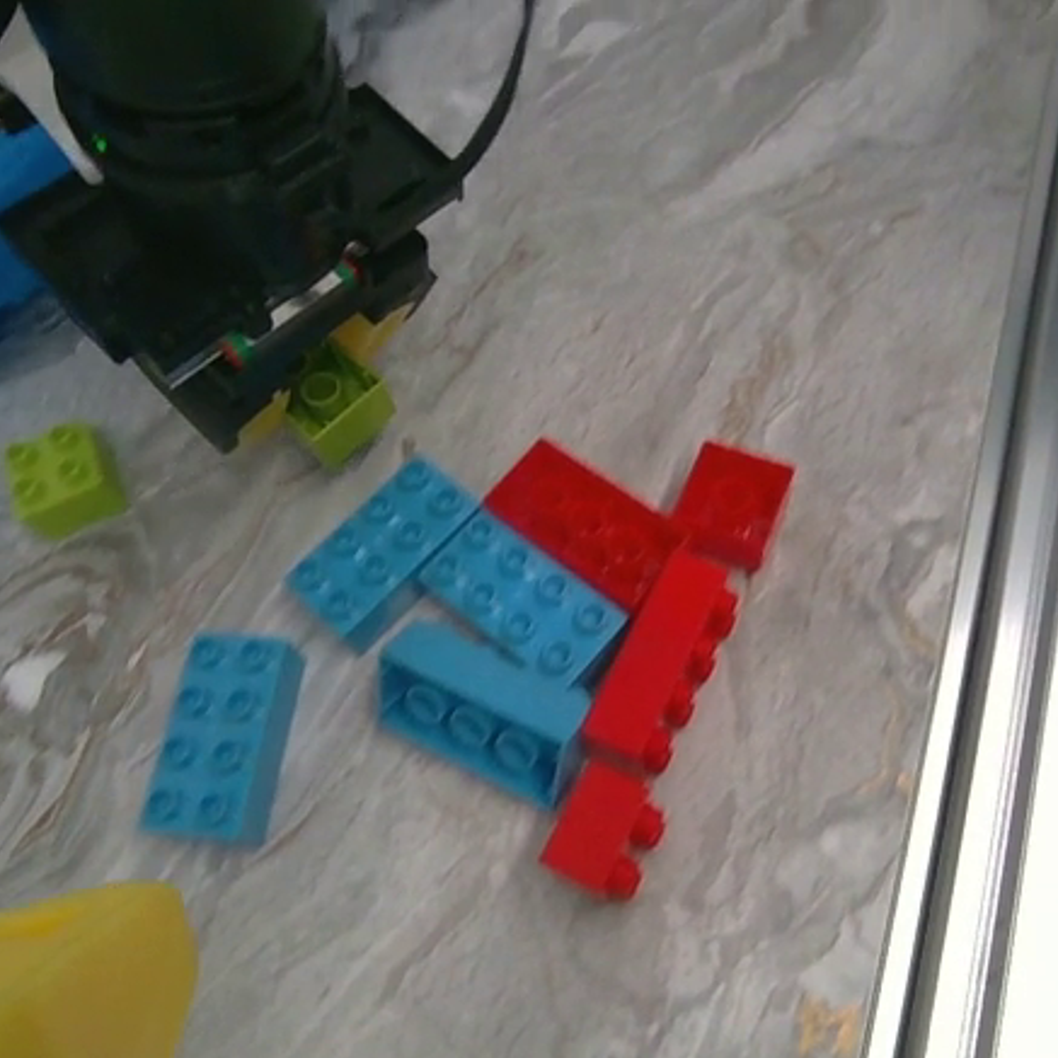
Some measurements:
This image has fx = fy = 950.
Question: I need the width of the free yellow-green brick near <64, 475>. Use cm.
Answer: approximately 3.7 cm

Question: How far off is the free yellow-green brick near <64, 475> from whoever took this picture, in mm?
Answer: approximately 332 mm

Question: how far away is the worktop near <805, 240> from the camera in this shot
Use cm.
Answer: approximately 37.9 cm

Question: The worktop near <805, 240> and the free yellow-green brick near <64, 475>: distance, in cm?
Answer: approximately 29.1 cm

